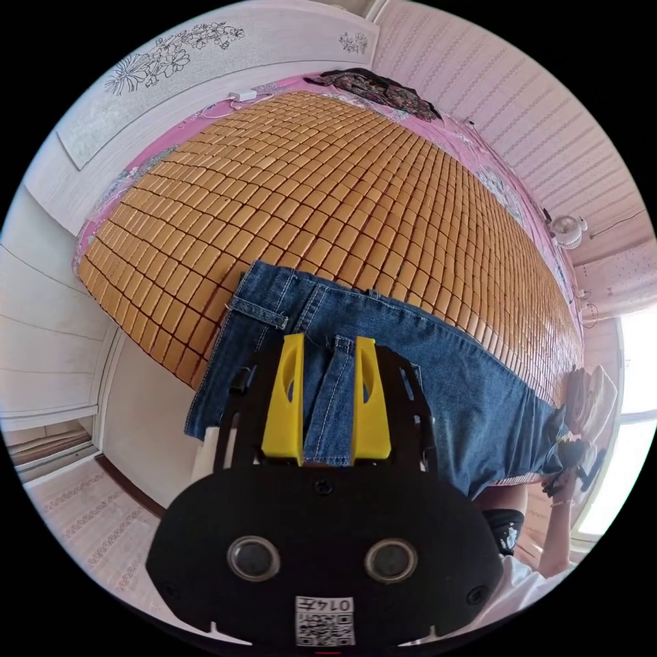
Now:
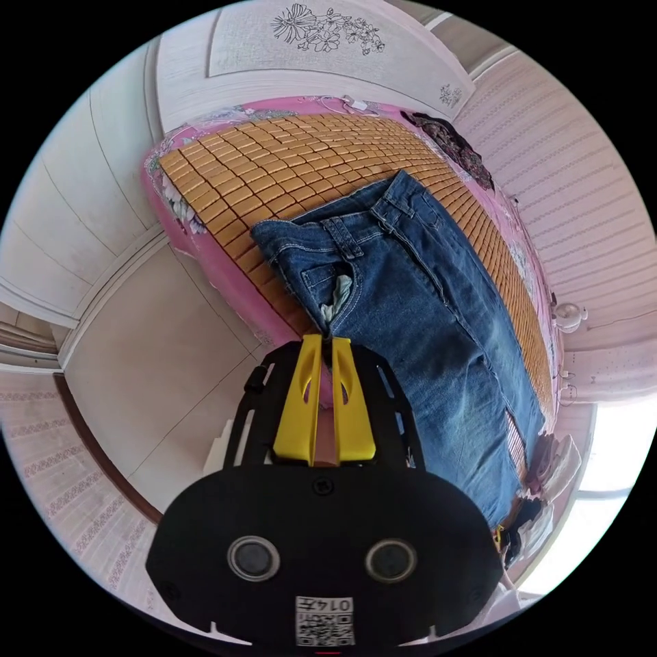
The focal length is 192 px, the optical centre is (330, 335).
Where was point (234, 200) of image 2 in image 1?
[132, 291]
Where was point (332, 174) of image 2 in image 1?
[211, 201]
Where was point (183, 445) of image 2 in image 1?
hidden
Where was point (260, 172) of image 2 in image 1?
[144, 247]
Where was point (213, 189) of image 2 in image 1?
[115, 288]
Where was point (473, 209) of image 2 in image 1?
[417, 147]
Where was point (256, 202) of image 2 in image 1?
[147, 285]
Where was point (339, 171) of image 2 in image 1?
[219, 192]
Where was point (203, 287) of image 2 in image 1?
hidden
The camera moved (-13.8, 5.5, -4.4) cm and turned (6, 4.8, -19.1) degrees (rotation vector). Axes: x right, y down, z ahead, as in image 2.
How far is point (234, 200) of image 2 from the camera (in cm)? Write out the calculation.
In image 1: (132, 291)
Lens distortion: too large to triangulate
Depth by eye ≈ 22.0 cm
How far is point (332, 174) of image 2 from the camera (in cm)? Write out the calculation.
In image 1: (211, 201)
Lens distortion: too large to triangulate
Depth by eye ≈ 28.6 cm
